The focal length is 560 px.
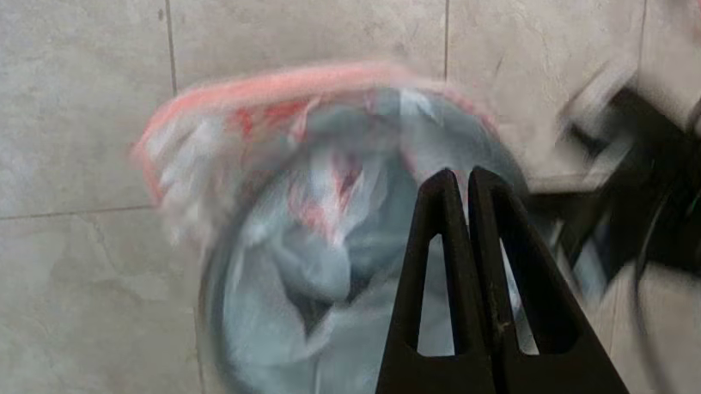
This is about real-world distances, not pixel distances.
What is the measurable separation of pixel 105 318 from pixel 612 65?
0.703 metres

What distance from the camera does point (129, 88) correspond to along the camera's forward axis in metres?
0.596

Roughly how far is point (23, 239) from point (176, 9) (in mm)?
280

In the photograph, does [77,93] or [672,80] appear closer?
[77,93]

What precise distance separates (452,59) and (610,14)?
234 millimetres

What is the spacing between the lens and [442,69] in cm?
67.3

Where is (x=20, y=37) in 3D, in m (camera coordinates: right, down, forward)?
(-0.310, -0.151, 0.568)

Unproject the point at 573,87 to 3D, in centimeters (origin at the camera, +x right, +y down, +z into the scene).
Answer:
(30.0, -14.8, 72.1)

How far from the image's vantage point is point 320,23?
2.057 ft

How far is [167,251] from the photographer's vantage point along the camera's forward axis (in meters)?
0.634

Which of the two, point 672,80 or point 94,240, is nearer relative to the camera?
point 94,240

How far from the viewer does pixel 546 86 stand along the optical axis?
28.13 inches

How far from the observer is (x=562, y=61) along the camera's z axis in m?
0.705

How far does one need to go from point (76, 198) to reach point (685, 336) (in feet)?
3.028

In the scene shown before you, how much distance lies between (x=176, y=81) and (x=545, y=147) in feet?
1.538

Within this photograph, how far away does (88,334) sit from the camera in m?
0.633

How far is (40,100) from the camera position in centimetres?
58.0

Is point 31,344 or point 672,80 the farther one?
point 672,80

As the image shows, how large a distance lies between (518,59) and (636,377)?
57.6 centimetres

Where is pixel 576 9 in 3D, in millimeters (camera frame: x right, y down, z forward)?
(292, -242, 691)

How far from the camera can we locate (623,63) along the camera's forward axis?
0.727 meters
